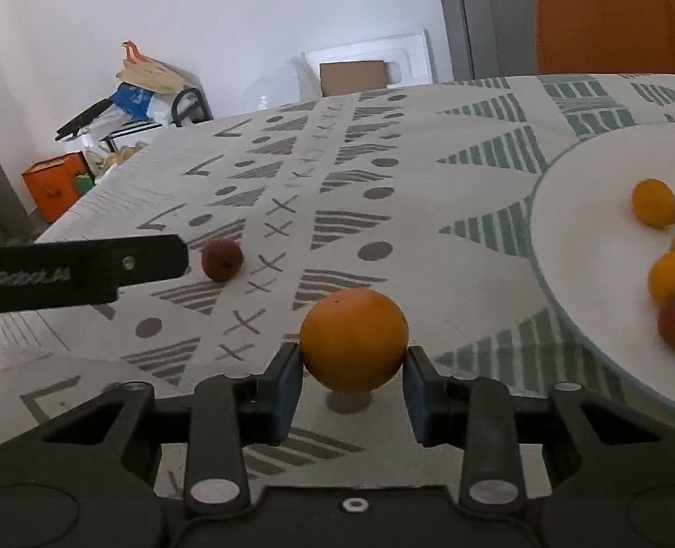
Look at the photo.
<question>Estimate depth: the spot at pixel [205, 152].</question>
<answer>44.7 centimeters.</answer>
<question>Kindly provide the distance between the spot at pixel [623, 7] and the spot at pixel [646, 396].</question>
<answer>62.3 centimeters.</answer>
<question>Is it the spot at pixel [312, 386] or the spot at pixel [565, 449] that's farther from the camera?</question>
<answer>The spot at pixel [312, 386].</answer>
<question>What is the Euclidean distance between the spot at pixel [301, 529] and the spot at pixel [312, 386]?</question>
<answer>14.7 centimeters.</answer>
